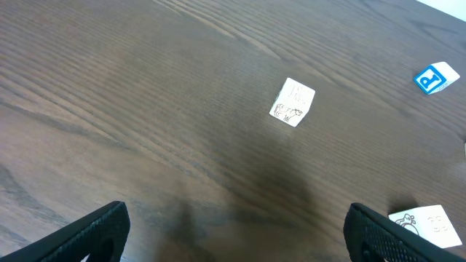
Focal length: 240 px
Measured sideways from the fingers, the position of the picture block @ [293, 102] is 5 cm right.
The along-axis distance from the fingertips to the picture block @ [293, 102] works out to 14 cm.
